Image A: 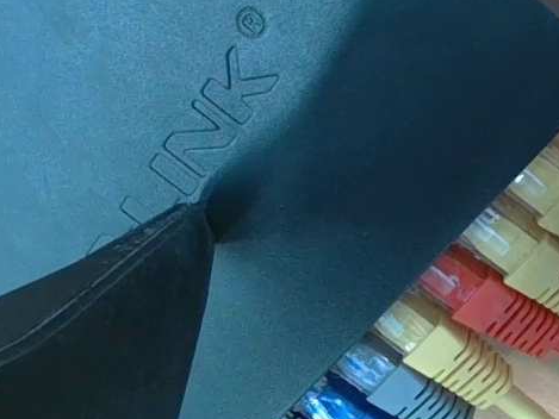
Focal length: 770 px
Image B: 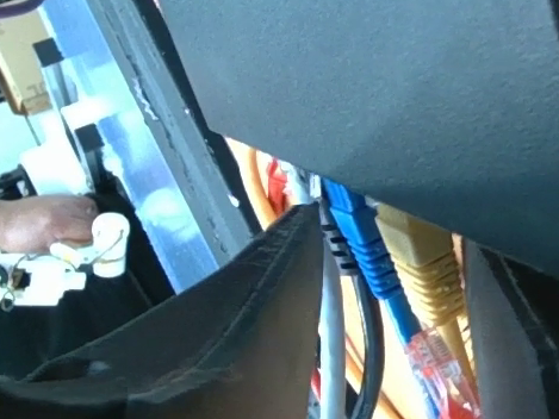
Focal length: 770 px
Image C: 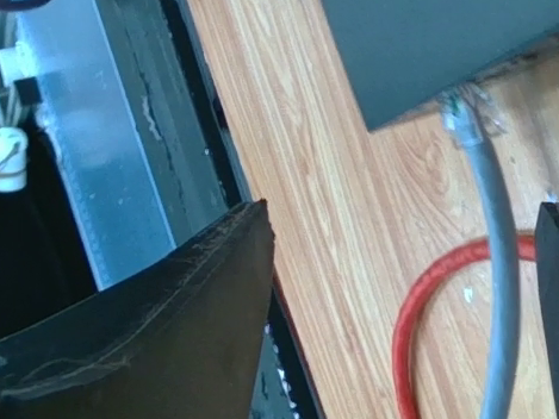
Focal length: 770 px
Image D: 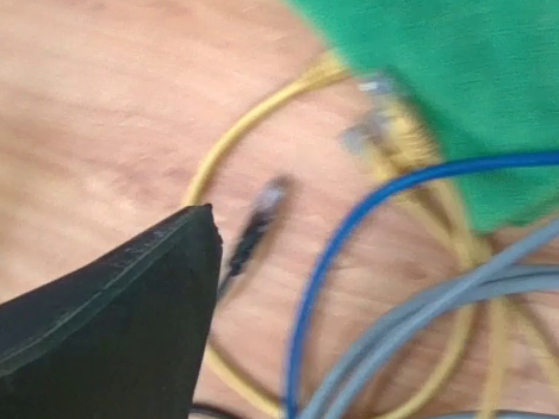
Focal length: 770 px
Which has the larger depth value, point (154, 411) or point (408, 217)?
Of point (154, 411) and point (408, 217), the more remote from the camera is point (408, 217).

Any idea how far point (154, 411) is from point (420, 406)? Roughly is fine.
A straight line from point (154, 411) to point (420, 406) would be 277 mm long.

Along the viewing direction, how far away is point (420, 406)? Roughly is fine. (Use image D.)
The range from the camera to point (420, 406) is 374 mm.

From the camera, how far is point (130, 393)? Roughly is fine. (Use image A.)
The camera is separated from point (130, 393) by 113 mm.

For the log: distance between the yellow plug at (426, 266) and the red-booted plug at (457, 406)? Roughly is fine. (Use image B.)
A straight line from the yellow plug at (426, 266) to the red-booted plug at (457, 406) would be 27 mm long.

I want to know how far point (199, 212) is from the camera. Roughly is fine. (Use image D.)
Point (199, 212) has a depth from the camera of 140 mm.

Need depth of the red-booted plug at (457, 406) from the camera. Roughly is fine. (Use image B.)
The distance from the camera to the red-booted plug at (457, 406) is 143 mm.

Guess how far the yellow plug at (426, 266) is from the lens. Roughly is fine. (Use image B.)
The yellow plug at (426, 266) lies at roughly 140 mm from the camera.

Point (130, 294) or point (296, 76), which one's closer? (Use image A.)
Of the two, point (296, 76) and point (130, 294), the one nearest the camera is point (130, 294).

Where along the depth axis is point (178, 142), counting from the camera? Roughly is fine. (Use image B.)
From the lens, point (178, 142) is about 429 mm away.

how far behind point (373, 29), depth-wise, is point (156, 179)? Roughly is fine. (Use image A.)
Behind point (373, 29), at a greater camera distance, sits point (156, 179), by 27 mm.

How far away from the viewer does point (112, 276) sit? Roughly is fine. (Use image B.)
Point (112, 276) sits 1003 mm from the camera.

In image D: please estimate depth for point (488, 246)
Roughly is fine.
Point (488, 246) appears at a camera distance of 350 mm.

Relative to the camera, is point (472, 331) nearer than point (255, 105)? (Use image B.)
yes

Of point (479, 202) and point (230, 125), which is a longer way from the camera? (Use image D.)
Between point (479, 202) and point (230, 125), the greater distance from the camera belongs to point (230, 125).

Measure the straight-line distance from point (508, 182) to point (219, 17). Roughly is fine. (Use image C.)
Point (508, 182) and point (219, 17) sit about 190 mm from each other.

